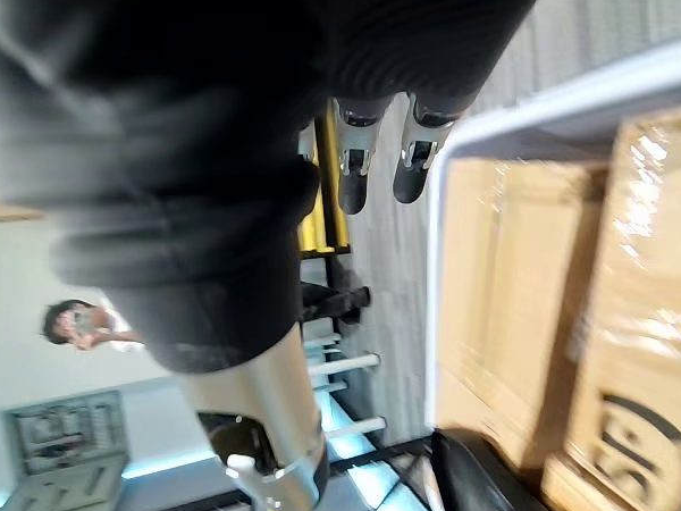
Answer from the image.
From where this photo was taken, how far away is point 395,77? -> About 8.0 centimetres.
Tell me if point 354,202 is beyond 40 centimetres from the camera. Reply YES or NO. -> NO.
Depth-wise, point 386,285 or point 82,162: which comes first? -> Point 82,162.
